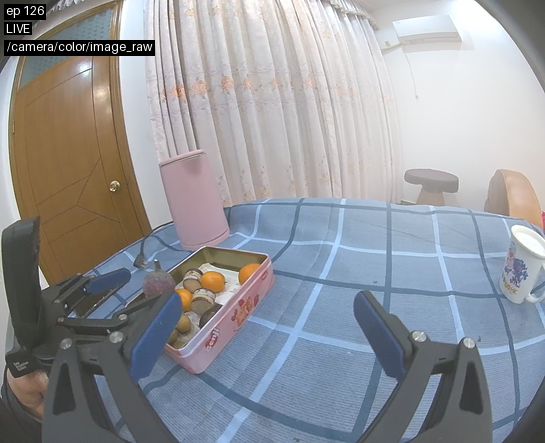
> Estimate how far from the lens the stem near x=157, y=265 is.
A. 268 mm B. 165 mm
A
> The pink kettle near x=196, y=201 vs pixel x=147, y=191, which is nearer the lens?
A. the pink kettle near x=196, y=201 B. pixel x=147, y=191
A
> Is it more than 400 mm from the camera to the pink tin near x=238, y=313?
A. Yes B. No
B
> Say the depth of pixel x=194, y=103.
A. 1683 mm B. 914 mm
B
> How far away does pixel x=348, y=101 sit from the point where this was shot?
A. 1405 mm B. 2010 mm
A
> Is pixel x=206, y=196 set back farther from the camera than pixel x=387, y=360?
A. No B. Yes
B
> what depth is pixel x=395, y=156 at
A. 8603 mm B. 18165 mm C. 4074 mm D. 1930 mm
D
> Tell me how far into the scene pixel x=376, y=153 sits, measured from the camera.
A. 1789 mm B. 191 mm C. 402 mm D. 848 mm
A
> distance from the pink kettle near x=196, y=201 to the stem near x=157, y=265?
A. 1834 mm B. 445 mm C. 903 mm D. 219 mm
D
